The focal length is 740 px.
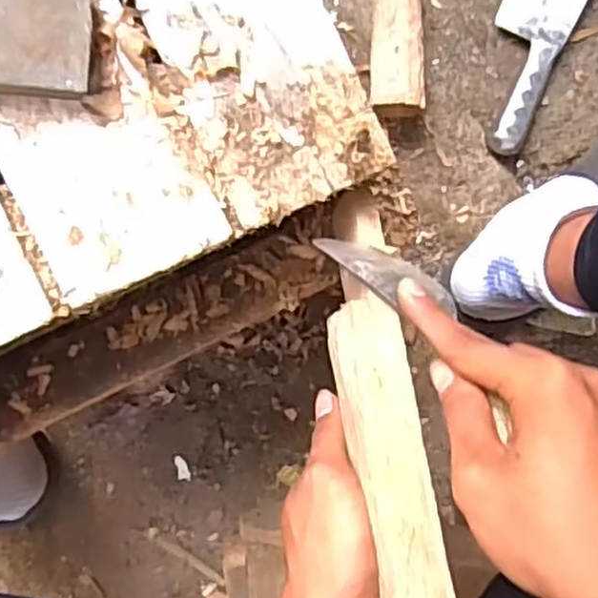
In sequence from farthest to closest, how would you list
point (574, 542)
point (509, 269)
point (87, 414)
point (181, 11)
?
point (87, 414), point (509, 269), point (181, 11), point (574, 542)

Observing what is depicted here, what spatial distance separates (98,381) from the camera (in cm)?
43.5

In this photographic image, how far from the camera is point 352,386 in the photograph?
0.36 m

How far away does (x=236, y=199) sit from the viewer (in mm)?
352

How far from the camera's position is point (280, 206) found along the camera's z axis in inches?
13.91

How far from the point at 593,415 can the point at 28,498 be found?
512 millimetres

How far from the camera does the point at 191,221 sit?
35.2 centimetres

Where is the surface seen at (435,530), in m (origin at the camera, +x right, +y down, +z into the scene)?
(0.062, 0.104, 0.344)

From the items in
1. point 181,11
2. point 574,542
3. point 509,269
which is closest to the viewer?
point 574,542

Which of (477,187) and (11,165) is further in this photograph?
(477,187)

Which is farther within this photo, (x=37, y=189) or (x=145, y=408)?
(x=145, y=408)

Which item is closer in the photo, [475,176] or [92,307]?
[92,307]

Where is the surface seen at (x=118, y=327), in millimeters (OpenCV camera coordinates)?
(-102, 15, 432)

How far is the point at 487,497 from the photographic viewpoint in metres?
0.30

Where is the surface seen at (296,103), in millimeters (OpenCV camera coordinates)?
(-1, -94, 349)

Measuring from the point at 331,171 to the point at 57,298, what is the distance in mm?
141

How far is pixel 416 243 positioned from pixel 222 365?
0.22 meters

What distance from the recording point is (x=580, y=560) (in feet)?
0.90

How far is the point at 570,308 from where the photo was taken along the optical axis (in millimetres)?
536

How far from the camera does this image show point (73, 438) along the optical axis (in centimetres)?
70.0

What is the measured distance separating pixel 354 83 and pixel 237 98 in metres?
0.06

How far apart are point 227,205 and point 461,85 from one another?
1.405ft

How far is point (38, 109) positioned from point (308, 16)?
0.13 metres
